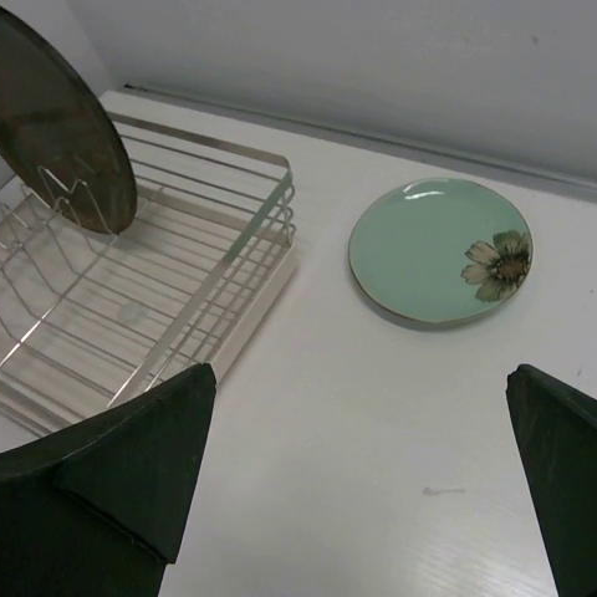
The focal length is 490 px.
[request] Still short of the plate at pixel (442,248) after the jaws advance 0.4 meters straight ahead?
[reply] no
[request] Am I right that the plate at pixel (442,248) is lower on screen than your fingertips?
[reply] no
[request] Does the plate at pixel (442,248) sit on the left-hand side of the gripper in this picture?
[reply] no
